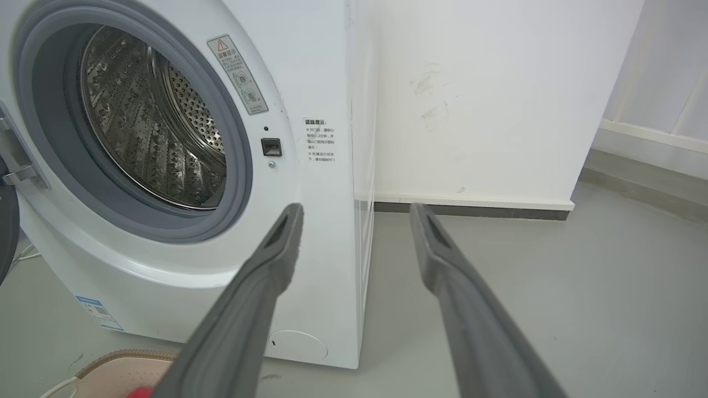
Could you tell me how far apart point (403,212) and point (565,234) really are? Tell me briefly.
I'd say 53.2 centimeters.
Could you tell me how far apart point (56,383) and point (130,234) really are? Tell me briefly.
I'd say 43.1 centimeters.
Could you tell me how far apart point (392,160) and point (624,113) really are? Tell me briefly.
I'd say 102.0 centimeters.
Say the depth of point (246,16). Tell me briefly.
About 23.5 centimeters from the camera.
